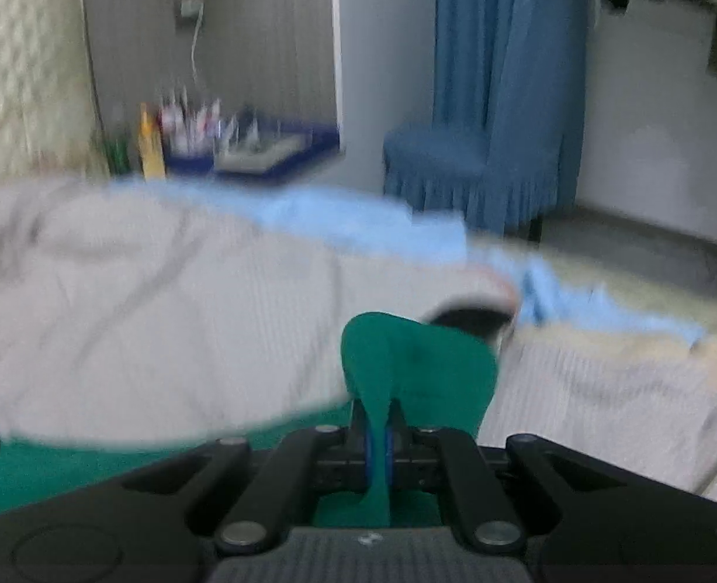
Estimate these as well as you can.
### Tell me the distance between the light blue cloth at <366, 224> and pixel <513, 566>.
Measured point to point, the light blue cloth at <366, 224> and pixel <513, 566> are 44.0cm apart.

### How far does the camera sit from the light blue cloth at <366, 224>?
The distance from the camera to the light blue cloth at <366, 224> is 47.2cm.

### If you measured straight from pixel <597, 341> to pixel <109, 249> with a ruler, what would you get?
Measured in 3D, the distance from pixel <597, 341> to pixel <109, 249> is 47.5cm.

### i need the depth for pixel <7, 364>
Relative to the camera, pixel <7, 364> sits at a depth of 30.0cm.

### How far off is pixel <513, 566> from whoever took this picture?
The range from the camera to pixel <513, 566> is 4.6cm.

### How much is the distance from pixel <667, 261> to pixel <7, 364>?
Pixel <667, 261> and pixel <7, 364> sit about 198.6cm from each other.

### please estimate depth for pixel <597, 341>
Looking through the camera, pixel <597, 341> is about 24.8cm away.

